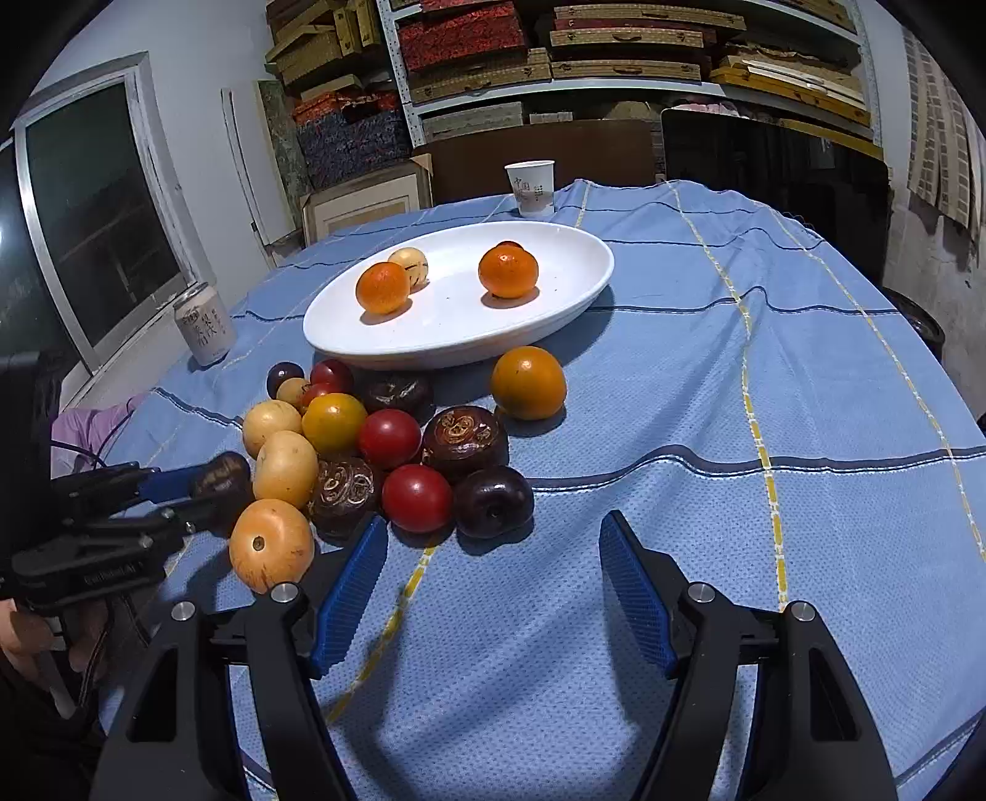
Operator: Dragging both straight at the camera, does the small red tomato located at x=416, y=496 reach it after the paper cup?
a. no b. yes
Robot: a
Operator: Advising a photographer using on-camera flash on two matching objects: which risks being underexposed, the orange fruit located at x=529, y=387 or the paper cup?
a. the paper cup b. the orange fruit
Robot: a
